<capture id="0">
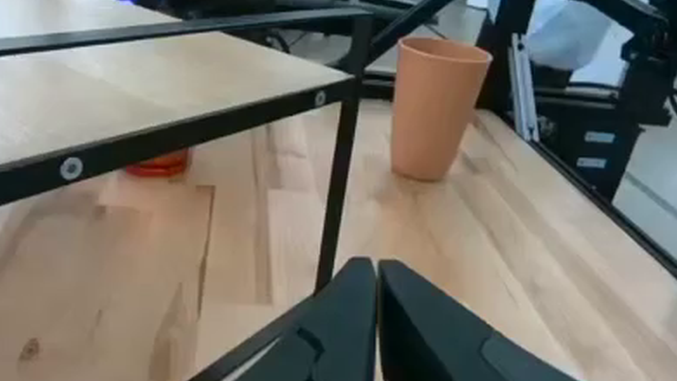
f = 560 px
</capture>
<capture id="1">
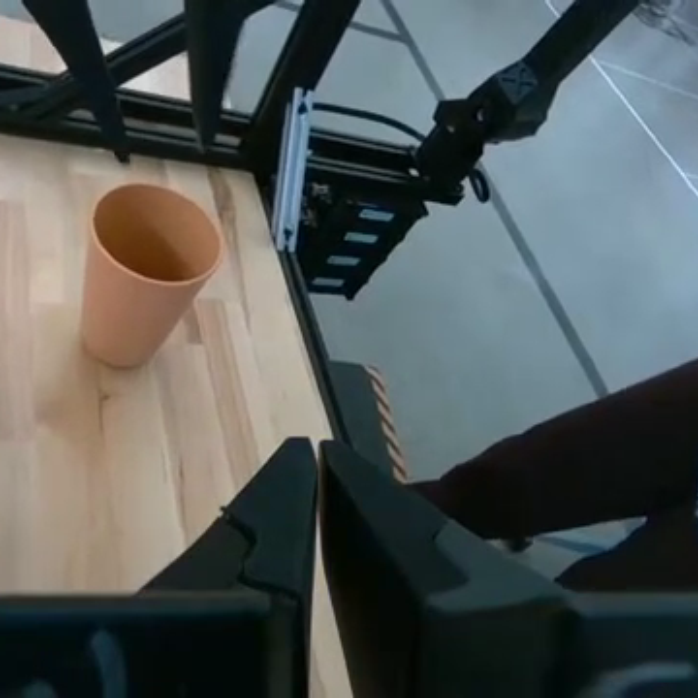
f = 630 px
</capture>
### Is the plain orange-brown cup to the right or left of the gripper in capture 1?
left

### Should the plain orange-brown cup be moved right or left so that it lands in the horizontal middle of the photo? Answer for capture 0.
left

